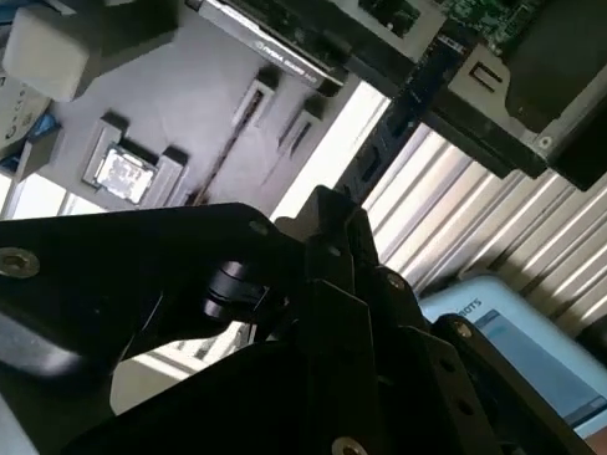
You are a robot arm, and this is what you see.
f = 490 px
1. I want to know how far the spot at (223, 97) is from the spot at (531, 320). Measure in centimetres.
Approximately 28.9 centimetres.
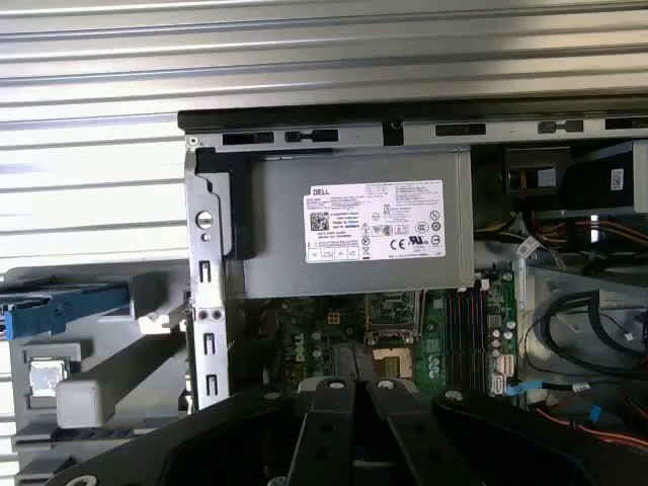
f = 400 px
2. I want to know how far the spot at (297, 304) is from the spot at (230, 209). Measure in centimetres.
Approximately 17.7 centimetres.
